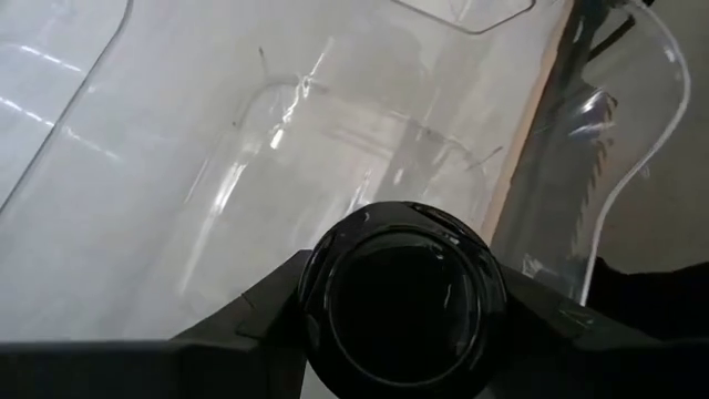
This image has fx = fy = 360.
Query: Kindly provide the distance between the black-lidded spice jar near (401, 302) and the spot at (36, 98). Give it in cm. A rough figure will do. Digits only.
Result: 23
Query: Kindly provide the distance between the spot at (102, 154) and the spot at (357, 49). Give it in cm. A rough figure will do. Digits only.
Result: 15
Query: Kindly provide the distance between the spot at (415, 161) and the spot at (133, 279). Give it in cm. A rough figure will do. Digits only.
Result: 16
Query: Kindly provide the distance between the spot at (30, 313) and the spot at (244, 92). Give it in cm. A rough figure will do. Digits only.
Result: 15
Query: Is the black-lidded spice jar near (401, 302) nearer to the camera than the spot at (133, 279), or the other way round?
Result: black-lidded spice jar near (401, 302)
